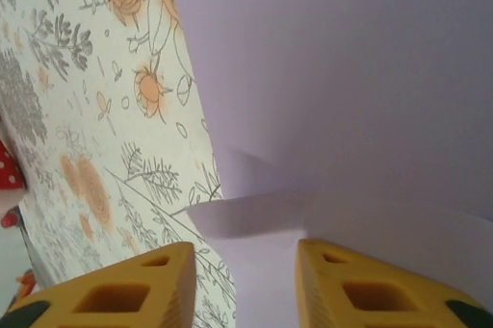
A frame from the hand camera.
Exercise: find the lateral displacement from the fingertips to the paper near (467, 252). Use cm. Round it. 4 centimeters right, more or less.
